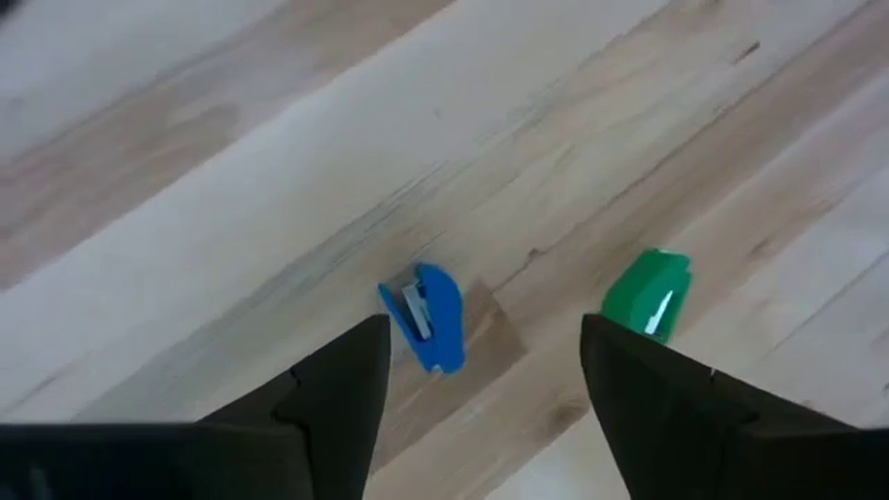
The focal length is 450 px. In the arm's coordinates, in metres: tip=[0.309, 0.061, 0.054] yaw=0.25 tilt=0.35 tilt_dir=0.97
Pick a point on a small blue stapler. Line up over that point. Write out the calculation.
Small blue stapler: at (427, 307)
Where the gripper would land: (439, 292)
Gap right in the picture: about -0.004 m
Gap up in the picture: about -0.006 m
Picture right, in the arm's axes = (cos(yaw), sin(yaw)) = (cos(0.25), sin(0.25)) = (0.969, 0.247)
Picture up, in the arm's axes = (-sin(yaw), cos(yaw)) = (-0.247, 0.969)
Move = gap right * picture right + gap up * picture up = -0.004 * (0.969, 0.247) + (-0.006) * (-0.247, 0.969) = (-0.002, -0.007) m
Goal = tip + move = (0.309, 0.061) + (-0.002, -0.007) = (0.307, 0.054) m
Distance to move = sqrt((-0.002)^2 + (-0.007)^2) = 0.007 m
Lined up already (within 0.02 m)? 0.007 < 0.02, so yes
